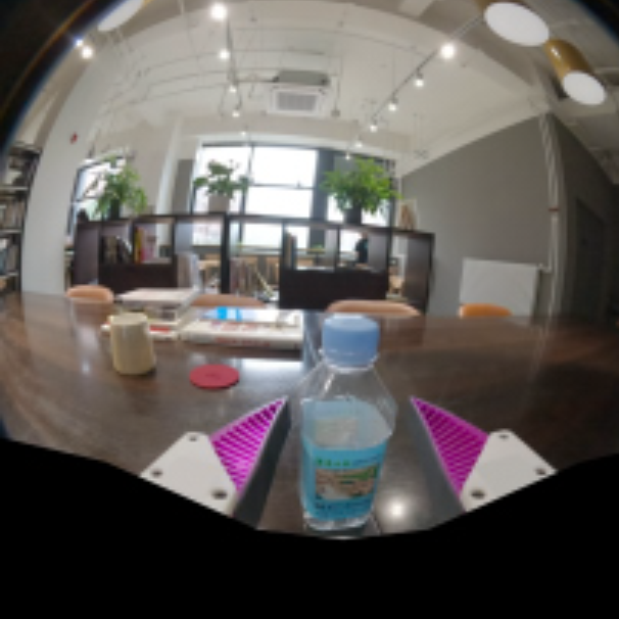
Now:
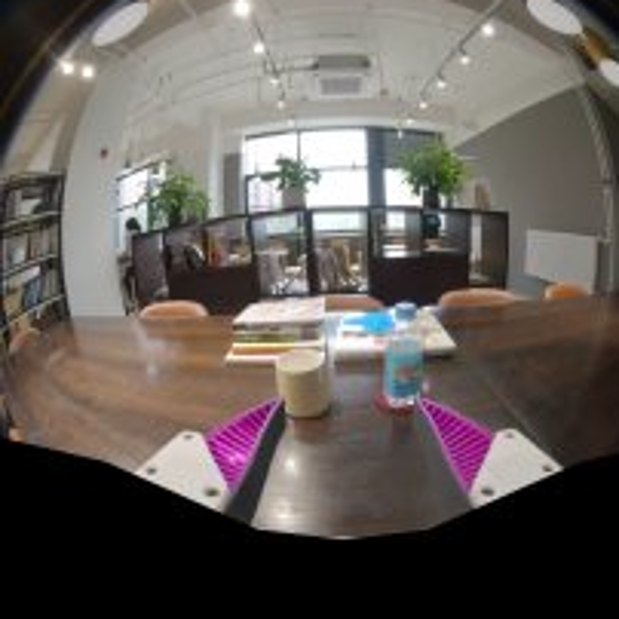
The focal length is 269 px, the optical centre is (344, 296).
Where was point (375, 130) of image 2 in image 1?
[325, 151]
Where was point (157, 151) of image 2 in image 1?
[121, 146]
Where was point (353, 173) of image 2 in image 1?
[297, 192]
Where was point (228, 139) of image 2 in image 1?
[186, 144]
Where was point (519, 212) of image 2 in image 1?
[457, 242]
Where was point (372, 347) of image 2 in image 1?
[219, 332]
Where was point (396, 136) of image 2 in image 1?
[344, 159]
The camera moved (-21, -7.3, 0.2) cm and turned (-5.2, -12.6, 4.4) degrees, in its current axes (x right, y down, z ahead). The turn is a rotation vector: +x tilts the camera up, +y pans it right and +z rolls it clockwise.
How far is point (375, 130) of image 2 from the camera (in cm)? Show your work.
In image 1: (325, 151)
Lens distortion: too large to triangulate
Depth ~ 560.7 cm
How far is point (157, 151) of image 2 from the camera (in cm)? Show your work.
In image 1: (121, 146)
Lens distortion: too large to triangulate
Depth ~ 467.2 cm
